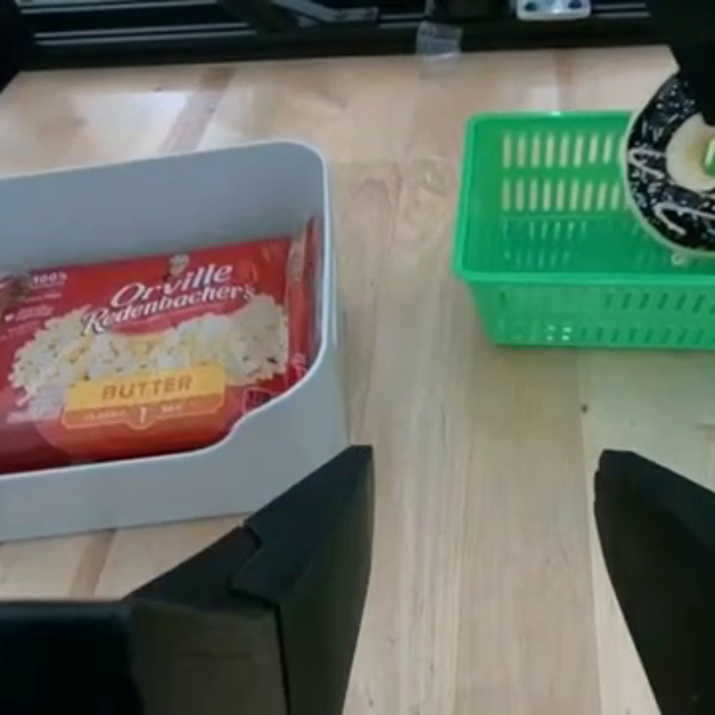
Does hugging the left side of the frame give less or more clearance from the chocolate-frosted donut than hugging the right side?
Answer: More.
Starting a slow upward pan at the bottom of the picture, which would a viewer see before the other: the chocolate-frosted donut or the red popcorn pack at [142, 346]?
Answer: The red popcorn pack.
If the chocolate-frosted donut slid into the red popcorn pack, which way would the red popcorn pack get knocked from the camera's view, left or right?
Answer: Left.
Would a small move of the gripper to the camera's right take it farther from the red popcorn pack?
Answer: Yes.
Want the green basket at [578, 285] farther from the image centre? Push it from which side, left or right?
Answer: Left.
